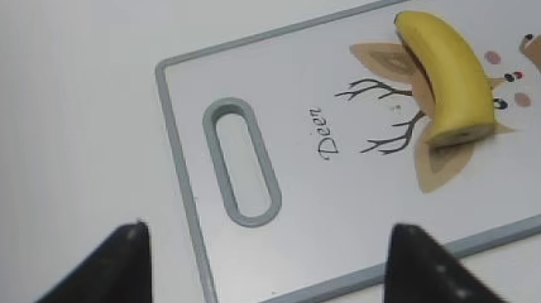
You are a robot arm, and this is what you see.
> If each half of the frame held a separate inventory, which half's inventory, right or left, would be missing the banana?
left
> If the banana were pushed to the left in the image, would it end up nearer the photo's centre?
yes
